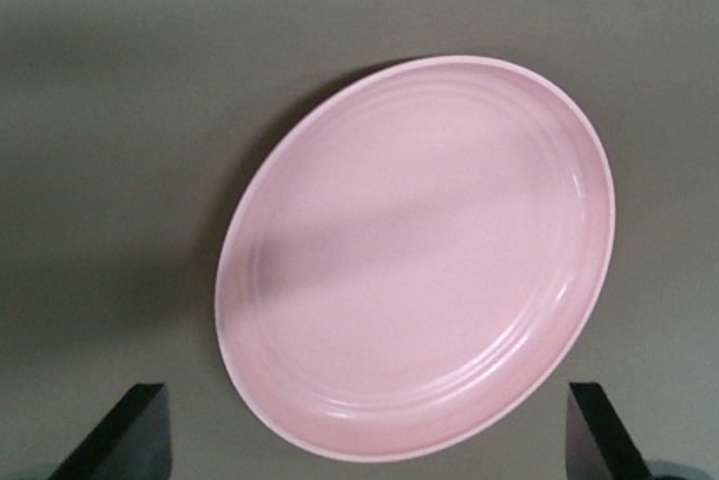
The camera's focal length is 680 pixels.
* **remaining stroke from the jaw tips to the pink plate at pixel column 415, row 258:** 160mm
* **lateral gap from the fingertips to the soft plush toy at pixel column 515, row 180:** Not found
